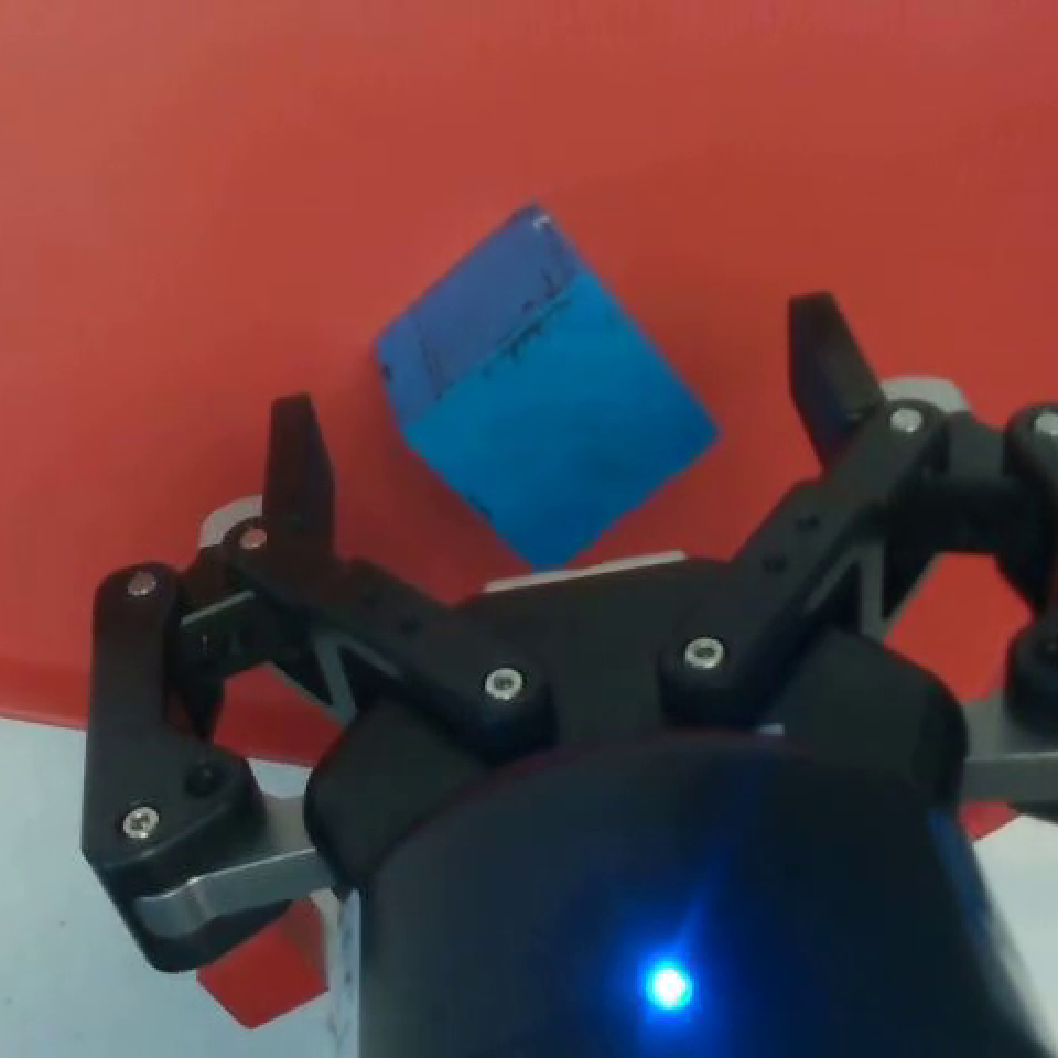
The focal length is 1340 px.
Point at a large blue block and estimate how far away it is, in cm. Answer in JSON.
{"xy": [543, 386], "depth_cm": 26.6}
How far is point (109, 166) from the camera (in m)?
0.284
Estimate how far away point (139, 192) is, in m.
0.288
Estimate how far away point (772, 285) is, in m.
0.312
